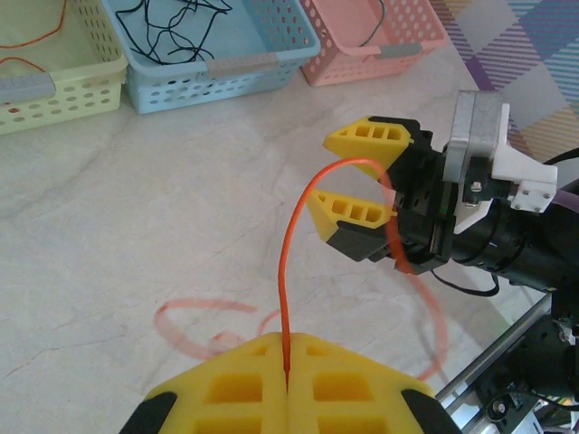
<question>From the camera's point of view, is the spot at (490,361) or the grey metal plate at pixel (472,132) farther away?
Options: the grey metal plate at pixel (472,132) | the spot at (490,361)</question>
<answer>the spot at (490,361)</answer>
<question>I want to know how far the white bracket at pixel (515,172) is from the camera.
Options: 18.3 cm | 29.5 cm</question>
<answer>18.3 cm</answer>
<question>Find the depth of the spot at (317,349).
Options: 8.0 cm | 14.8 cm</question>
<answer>8.0 cm</answer>
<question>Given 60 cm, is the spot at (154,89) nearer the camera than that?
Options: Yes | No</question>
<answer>Yes</answer>
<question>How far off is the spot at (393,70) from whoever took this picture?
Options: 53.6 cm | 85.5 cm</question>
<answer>53.6 cm</answer>
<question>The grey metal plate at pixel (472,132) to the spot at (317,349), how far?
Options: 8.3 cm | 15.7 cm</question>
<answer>15.7 cm</answer>
